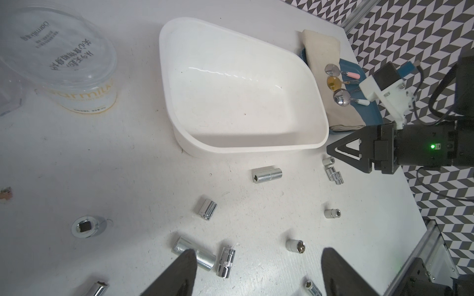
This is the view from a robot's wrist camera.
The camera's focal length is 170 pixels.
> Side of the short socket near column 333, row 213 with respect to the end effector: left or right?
right
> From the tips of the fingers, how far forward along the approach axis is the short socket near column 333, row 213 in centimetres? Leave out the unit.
16
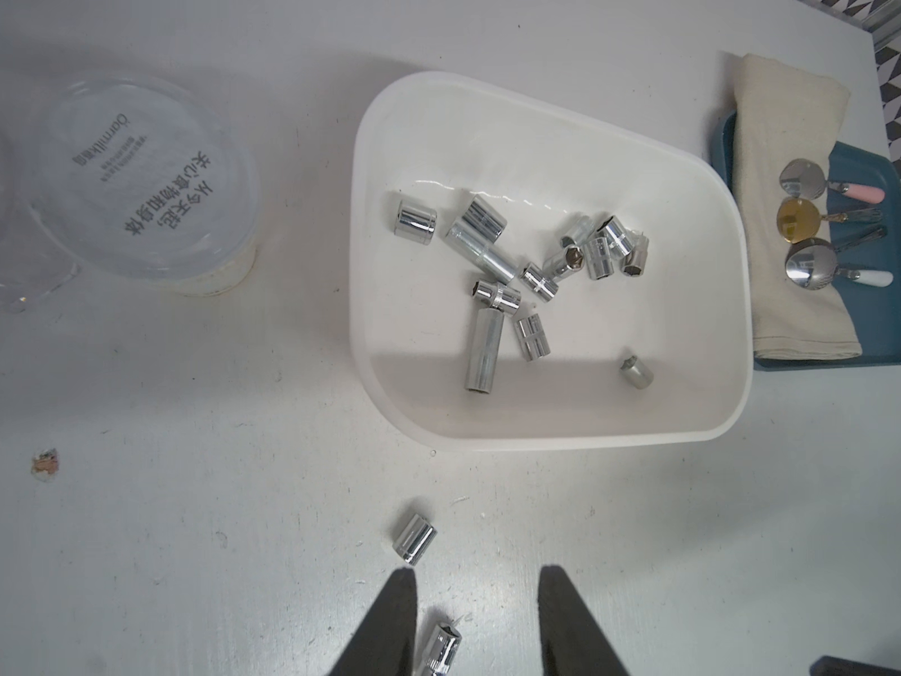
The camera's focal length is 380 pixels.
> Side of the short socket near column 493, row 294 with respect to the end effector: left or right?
right
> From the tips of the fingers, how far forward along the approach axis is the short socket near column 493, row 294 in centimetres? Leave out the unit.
18
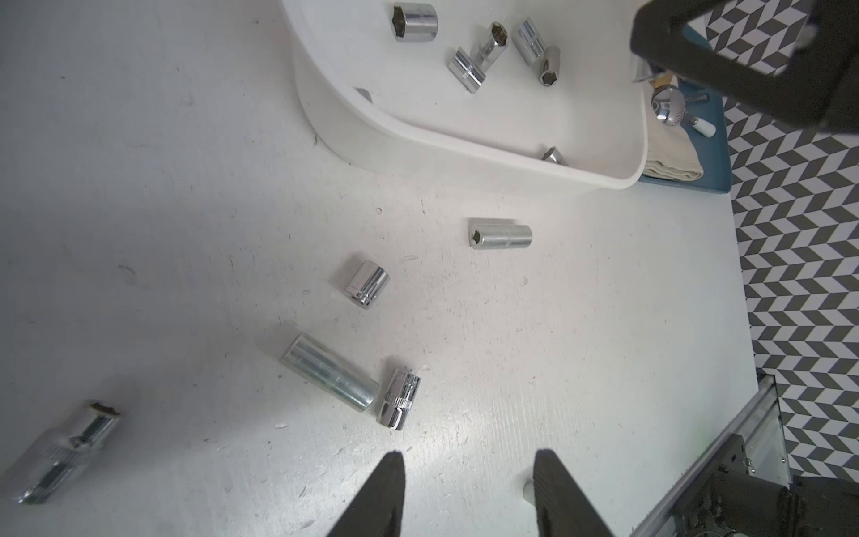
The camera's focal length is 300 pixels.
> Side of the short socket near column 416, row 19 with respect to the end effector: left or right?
left
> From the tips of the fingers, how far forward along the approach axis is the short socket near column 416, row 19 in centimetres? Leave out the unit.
19
